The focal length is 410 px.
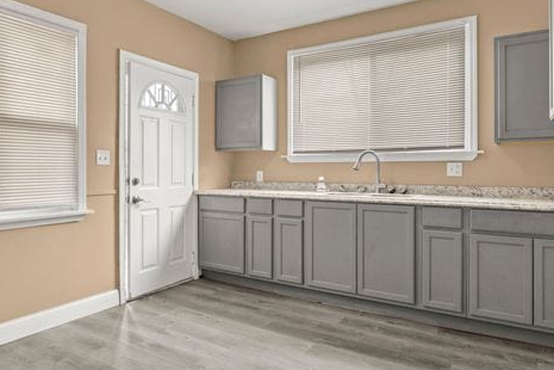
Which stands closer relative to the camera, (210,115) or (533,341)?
(533,341)

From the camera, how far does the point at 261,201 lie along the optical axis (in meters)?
3.84

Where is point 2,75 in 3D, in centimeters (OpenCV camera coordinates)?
(-184, -73, 272)

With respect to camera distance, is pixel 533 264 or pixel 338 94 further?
pixel 338 94

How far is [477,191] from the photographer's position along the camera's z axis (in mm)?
3373

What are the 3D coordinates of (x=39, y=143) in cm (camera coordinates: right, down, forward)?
(-172, -30, 295)

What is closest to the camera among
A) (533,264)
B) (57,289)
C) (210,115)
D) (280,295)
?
(533,264)

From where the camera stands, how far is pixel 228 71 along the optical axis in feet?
15.8

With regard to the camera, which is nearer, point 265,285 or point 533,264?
point 533,264

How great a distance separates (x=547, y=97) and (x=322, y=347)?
229 centimetres

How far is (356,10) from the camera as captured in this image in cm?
387

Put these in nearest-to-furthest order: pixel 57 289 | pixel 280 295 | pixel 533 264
pixel 533 264, pixel 57 289, pixel 280 295

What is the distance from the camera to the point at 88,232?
3315 mm

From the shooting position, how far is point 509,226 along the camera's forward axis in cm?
267

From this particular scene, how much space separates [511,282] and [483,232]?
360mm

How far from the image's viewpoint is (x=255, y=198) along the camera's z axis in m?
3.87

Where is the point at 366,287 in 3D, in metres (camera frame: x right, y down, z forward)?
(0.72, 0.81, 3.26)

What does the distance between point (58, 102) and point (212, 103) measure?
5.85 feet

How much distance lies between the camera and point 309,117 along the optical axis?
4289mm

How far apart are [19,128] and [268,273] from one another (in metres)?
2.32

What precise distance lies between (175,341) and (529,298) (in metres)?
2.33

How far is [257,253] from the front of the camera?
3.87m
